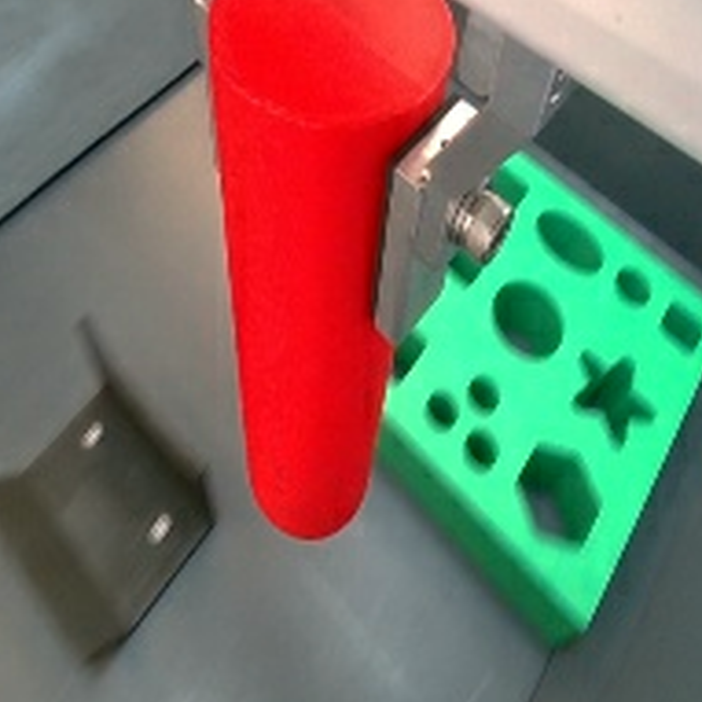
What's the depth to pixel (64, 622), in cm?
32.9 cm

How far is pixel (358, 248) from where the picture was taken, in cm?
12.9 cm

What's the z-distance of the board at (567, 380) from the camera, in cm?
42.0 cm

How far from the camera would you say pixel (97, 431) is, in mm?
408 mm

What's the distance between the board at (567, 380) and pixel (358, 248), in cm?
32.9 cm

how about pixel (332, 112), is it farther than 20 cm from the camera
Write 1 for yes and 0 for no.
0

